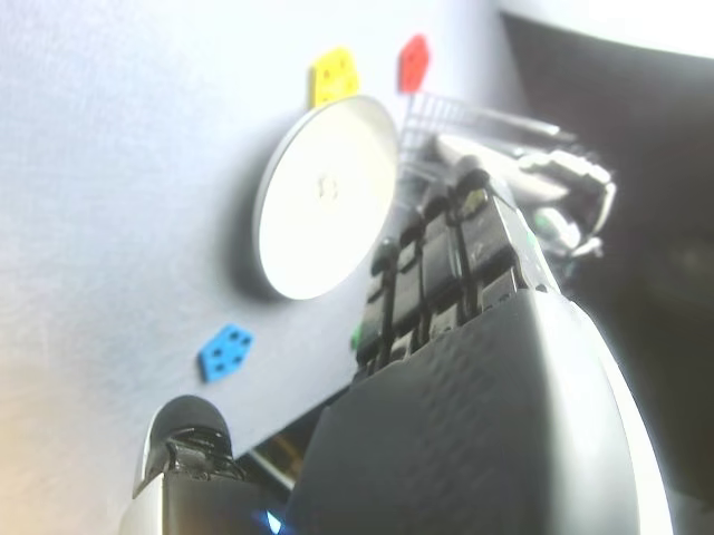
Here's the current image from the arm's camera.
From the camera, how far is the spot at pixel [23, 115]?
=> The depth is 0.140m.
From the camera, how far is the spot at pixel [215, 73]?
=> The depth is 0.203m.
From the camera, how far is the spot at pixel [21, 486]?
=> The depth is 0.205m.
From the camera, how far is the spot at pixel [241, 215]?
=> The depth is 0.265m.
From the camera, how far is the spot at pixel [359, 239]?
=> The depth is 0.390m.
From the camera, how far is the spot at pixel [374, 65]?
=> The depth is 0.319m.
